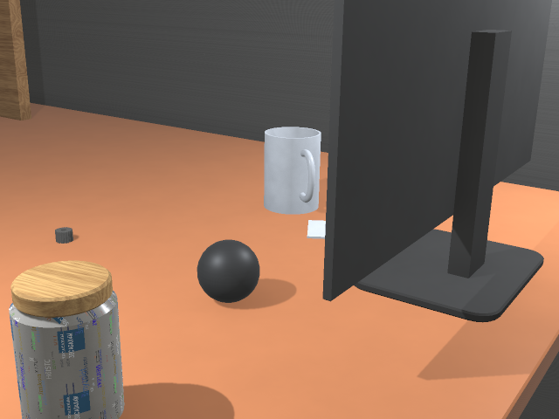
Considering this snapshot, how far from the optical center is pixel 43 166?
1.250m

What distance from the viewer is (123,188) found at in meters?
1.124

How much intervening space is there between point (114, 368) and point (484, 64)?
0.470m

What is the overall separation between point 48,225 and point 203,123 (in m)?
0.670

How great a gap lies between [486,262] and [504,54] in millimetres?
247

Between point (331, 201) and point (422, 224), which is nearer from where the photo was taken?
point (331, 201)

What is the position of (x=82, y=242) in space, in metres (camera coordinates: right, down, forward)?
(-0.257, 0.043, 0.886)

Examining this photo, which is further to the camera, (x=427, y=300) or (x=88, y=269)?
(x=427, y=300)

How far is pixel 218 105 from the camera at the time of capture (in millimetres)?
1520

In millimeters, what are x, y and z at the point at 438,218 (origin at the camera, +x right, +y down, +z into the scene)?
(169, 10, 725)

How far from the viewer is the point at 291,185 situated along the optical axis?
3.258ft

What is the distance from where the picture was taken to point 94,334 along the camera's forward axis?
0.477 metres

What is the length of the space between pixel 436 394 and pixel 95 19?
4.603ft

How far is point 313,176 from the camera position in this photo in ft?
3.138

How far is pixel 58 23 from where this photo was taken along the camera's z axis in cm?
175.7

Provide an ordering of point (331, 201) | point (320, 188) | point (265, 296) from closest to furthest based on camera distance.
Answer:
point (331, 201)
point (265, 296)
point (320, 188)

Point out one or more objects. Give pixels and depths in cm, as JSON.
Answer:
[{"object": "ball", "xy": [228, 271], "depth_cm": 68.6}, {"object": "jar", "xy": [67, 342], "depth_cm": 46.7}]

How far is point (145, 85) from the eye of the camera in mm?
1636
